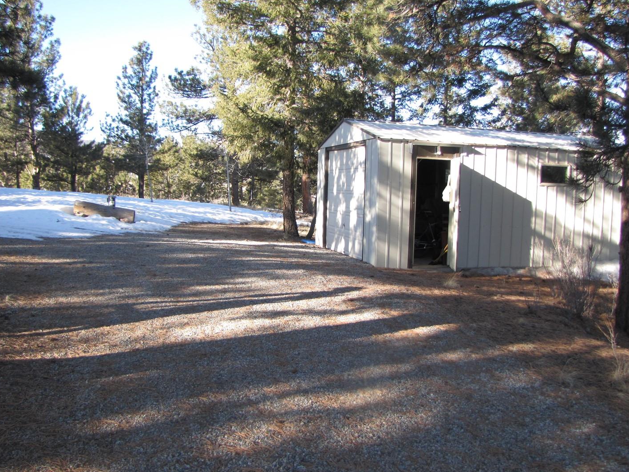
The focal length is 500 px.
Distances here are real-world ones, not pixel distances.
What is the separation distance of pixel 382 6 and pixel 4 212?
414 inches

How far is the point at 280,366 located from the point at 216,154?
2294 cm

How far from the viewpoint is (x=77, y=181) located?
36699 mm

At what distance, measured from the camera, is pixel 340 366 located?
162 inches

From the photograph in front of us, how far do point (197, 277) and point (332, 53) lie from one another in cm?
803

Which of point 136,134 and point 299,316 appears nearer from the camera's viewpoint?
point 299,316

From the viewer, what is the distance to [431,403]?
141 inches

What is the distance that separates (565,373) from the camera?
432 centimetres

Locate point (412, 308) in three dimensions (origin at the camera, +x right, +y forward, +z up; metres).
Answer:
(1.14, 5.92, -0.85)

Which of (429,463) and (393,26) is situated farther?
(393,26)

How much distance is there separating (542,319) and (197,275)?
4.56m

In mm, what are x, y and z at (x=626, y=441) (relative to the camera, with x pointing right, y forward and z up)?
(1994, 3240, -1314)

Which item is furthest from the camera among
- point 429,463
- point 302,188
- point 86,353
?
point 302,188

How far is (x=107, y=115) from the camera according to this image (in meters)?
30.6

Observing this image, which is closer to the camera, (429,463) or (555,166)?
(429,463)

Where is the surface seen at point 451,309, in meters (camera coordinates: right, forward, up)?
(1.65, 6.10, -0.89)

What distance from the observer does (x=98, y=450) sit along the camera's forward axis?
269cm

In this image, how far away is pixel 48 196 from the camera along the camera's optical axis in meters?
19.0

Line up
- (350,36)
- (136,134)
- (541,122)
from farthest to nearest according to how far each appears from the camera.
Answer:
(136,134) → (541,122) → (350,36)

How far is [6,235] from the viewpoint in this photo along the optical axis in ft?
32.7

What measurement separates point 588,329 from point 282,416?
4580mm

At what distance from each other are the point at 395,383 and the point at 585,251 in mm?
7362

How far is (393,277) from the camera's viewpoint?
8.03m
